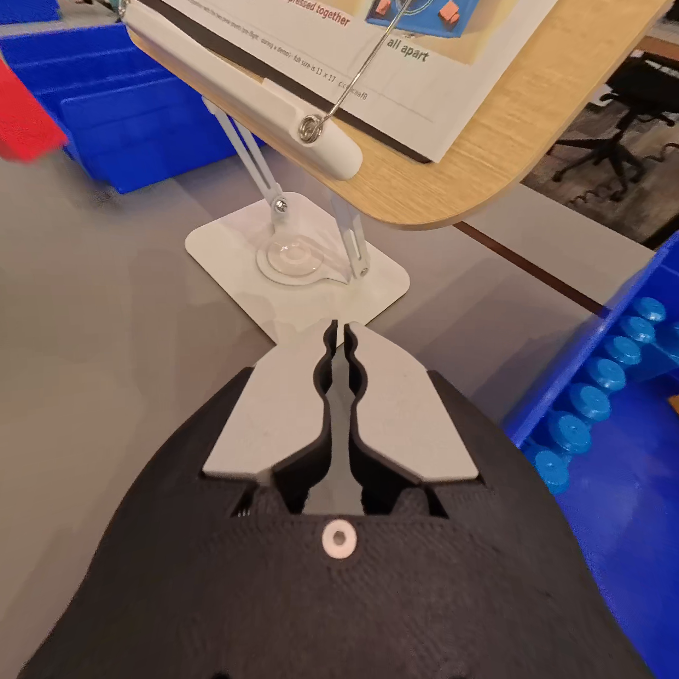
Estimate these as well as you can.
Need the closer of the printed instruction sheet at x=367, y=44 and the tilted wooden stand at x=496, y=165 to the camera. tilted wooden stand
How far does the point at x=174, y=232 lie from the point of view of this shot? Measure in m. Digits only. 0.336
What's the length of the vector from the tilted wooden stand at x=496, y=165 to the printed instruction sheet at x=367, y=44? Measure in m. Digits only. 0.084
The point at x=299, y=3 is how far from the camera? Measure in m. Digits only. 0.144
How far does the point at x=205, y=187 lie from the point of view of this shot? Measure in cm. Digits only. 38.6
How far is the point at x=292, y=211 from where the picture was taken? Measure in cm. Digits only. 36.3
